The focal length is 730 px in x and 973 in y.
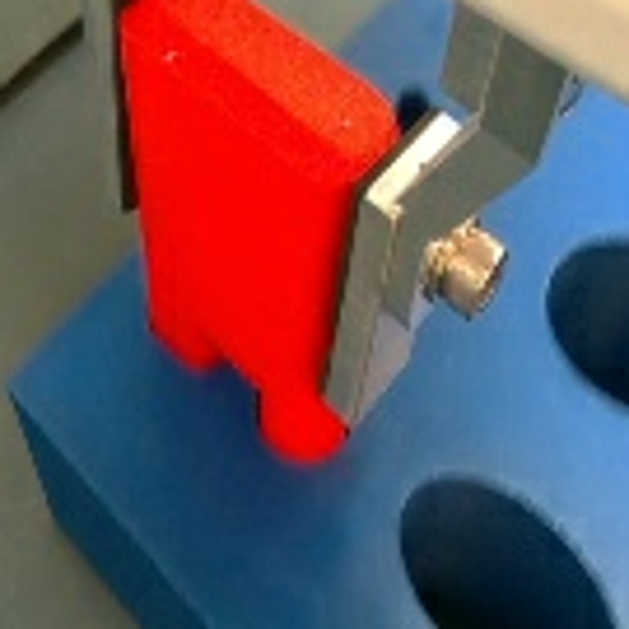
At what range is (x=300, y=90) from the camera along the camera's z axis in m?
0.121

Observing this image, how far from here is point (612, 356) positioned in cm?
22.3

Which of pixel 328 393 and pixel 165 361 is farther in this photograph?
pixel 165 361

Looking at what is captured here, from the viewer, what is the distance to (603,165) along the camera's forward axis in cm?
21.6

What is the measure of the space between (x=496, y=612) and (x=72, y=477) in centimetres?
10.8

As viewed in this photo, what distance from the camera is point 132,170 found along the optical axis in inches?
5.76

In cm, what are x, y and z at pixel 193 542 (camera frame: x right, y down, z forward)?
(-2.6, 3.6, 15.1)

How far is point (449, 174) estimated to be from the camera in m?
0.105

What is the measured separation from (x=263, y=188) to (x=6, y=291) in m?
0.166

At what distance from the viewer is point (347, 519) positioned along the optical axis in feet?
0.513

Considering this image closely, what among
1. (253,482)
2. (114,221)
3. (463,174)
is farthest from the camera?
(114,221)

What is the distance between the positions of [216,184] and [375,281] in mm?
32

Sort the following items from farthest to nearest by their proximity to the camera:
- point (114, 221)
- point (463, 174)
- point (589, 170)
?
point (114, 221) → point (589, 170) → point (463, 174)

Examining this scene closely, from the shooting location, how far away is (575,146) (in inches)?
8.60

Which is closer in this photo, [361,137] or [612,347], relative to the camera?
[361,137]

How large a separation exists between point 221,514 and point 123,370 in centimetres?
3.8

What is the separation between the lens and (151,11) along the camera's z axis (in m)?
0.129

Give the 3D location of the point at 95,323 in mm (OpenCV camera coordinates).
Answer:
(-55, 2, 178)

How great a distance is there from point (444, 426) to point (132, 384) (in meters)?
0.072

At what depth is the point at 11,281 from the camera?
254 millimetres

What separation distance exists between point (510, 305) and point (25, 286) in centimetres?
16.4

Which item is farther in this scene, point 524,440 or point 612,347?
point 612,347

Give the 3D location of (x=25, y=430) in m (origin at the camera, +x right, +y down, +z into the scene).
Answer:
(-0.072, 0.022, 0.174)
